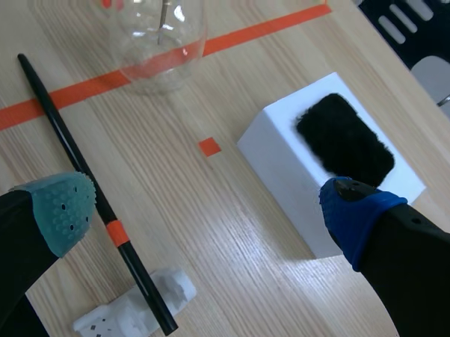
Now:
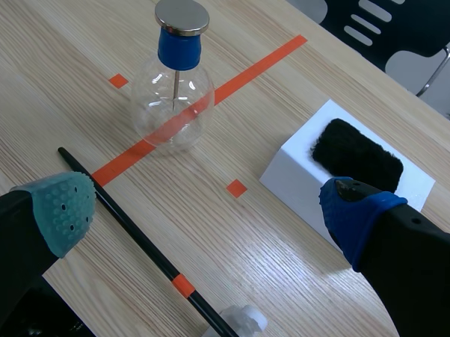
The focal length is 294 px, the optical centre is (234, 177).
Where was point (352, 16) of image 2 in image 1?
[391, 6]
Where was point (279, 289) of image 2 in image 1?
[227, 263]
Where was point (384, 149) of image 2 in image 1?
[378, 139]
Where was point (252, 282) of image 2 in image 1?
[198, 248]
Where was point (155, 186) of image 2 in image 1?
[119, 122]
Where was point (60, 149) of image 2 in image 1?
[20, 56]
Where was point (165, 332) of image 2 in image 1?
[88, 279]
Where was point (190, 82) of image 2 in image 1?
[179, 9]
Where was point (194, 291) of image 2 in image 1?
[127, 242]
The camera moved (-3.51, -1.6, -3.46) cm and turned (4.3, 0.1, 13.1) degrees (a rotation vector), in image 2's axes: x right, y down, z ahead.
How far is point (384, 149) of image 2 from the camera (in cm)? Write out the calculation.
Match in image 1: (378, 139)
Lens distortion: small
Without the rotation = (378, 139) rotated by (-4.3, -0.1, -13.1) degrees = (366, 130)
Parallax in y = 130 - 149 = -19 px
Pixels from centre = 130 - 177 = -47 px
Depth = (focal length * move down - pixels from centre * move ahead) / parallax = (294 * (-1.6) - (-47) * (-3.46)) / (-19) = (-470.4 - 162.62) / (-19) = -633.02 / (-19) = 33.3 cm
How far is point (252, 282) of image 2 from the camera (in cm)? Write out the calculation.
Match in image 1: (198, 248)
Lens distortion: small
Without the rotation = (198, 248) rotated by (-4.3, -0.1, -13.1) degrees = (217, 278)
Parallax in x = 217 - 252 = -35 px
Pixels from centre = 217 - 234 = -17 px
Depth = (focal length * move right - pixels from centre * move ahead) / parallax = (294 * (-3.51) - (-17) * (-3.46)) / (-35) = (-1031.94 - 58.82) / (-35) = -1090.76 / (-35) = 31.2 cm
